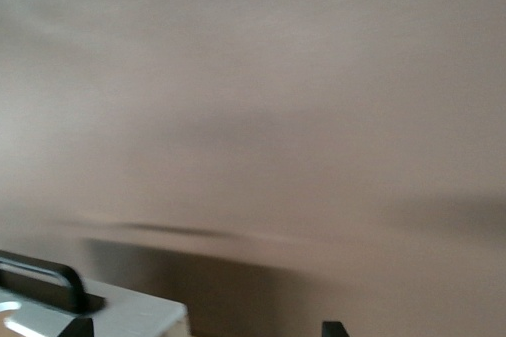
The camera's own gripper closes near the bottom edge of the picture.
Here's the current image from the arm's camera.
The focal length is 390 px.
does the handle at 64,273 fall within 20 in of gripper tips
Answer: Yes.
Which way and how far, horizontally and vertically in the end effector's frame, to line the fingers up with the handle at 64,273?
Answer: 5.3 in left, 1.3 in down.
